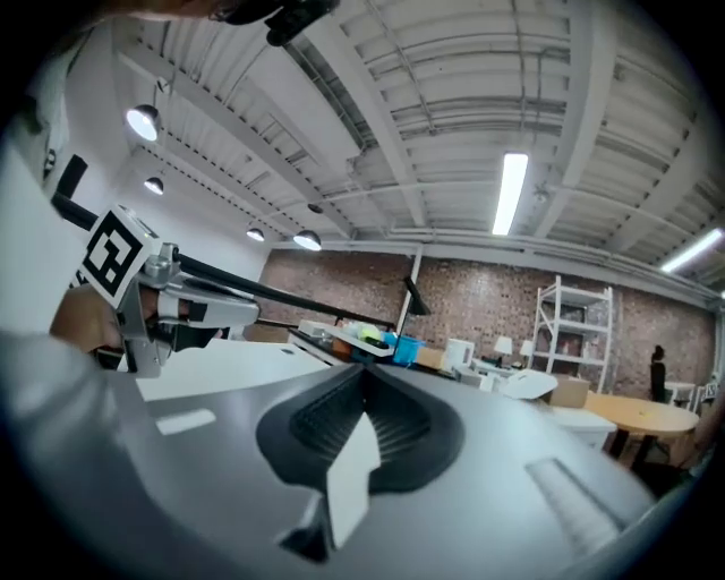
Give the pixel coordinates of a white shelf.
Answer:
(572, 325)

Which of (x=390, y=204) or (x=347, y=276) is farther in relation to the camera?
(x=347, y=276)

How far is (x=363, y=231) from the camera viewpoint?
4.122 m

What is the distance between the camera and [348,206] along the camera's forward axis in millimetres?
3319

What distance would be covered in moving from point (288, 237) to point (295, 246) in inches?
24.22

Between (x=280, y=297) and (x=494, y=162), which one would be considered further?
(x=494, y=162)

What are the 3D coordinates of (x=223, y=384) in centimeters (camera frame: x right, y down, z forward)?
(-31.0, 22.4, 28.0)

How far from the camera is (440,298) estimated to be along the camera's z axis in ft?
9.147

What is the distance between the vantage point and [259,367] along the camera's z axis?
16.60 inches

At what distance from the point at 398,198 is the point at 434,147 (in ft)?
3.535

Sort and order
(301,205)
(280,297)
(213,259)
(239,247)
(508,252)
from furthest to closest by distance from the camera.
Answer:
(239,247)
(213,259)
(301,205)
(508,252)
(280,297)

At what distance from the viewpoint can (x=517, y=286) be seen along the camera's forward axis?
2201 mm

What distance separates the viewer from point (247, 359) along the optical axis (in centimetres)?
43.6

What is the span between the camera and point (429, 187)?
2.223m

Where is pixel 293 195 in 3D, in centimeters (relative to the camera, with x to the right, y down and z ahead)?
(-156.3, -195.3, 339.0)

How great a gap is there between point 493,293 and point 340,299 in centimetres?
299.9

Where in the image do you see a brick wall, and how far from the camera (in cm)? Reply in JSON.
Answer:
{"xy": [476, 300], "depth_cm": 247.5}

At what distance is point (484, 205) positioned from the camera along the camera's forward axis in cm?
211.7

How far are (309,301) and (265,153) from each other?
2.566 metres
